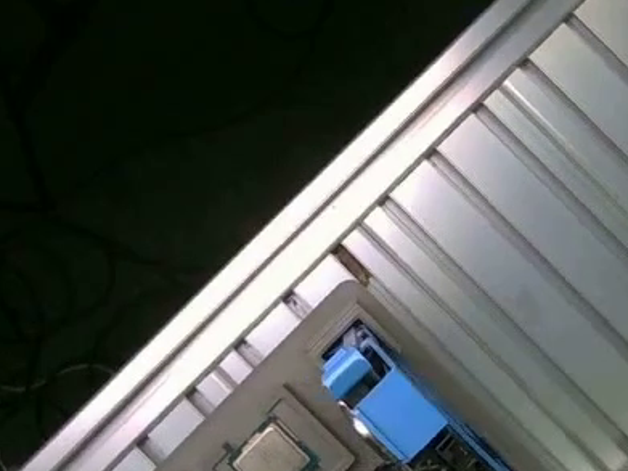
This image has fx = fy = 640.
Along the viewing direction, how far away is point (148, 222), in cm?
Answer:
123.1
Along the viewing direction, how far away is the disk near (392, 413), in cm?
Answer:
21.2
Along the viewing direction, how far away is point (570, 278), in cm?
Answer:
36.8
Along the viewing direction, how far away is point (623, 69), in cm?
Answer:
37.6
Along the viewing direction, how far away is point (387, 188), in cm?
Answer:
37.9
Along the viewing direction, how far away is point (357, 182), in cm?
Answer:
37.9
